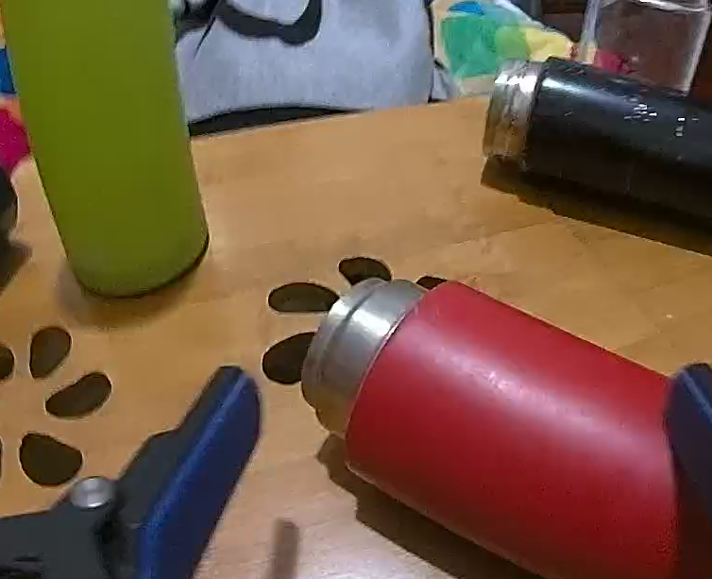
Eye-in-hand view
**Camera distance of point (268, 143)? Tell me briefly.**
Around 0.307 m.

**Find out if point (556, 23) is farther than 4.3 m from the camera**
No

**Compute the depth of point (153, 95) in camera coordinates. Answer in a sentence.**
The camera is 0.183 m from point (153, 95).

